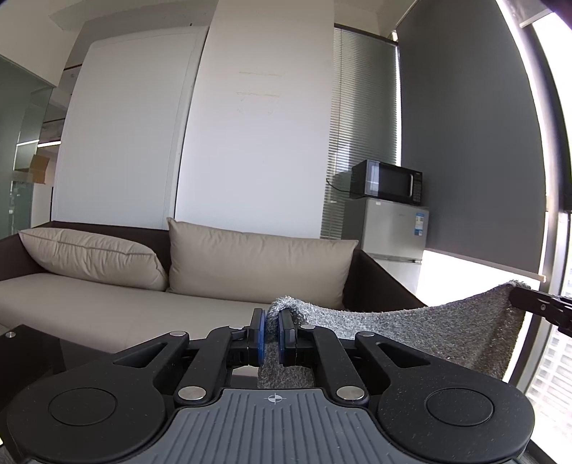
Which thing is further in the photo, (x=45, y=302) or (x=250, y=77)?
(x=250, y=77)

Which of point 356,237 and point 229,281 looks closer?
point 229,281

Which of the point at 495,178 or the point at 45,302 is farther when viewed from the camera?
the point at 495,178

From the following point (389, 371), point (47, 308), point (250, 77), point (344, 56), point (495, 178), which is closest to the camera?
point (389, 371)

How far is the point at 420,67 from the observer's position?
170.6 cm

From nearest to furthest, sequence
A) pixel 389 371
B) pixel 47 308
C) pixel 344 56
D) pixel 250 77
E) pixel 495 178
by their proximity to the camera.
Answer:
pixel 389 371 < pixel 47 308 < pixel 495 178 < pixel 250 77 < pixel 344 56

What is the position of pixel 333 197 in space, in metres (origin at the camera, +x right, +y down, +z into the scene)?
(0.382, -0.280, 2.128)

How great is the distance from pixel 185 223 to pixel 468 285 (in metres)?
1.580

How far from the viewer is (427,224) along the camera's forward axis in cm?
162.4

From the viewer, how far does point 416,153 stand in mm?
1849

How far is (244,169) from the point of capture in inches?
63.49

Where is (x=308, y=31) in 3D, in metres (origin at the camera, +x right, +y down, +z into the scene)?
(0.189, -1.488, 1.584)

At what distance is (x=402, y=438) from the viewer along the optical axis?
40 millimetres

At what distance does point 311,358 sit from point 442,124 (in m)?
1.928

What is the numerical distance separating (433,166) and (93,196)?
231.8cm

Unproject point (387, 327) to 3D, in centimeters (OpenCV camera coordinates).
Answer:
(7.1, 6.5, 17.0)

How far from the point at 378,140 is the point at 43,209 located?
3.828 meters

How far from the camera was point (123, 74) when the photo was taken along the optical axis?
1.434m

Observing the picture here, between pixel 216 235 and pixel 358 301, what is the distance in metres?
0.839

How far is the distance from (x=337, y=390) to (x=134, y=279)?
134.6 centimetres

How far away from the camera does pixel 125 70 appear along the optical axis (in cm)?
143.2

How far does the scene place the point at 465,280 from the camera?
1.274m

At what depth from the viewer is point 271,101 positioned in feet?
5.256
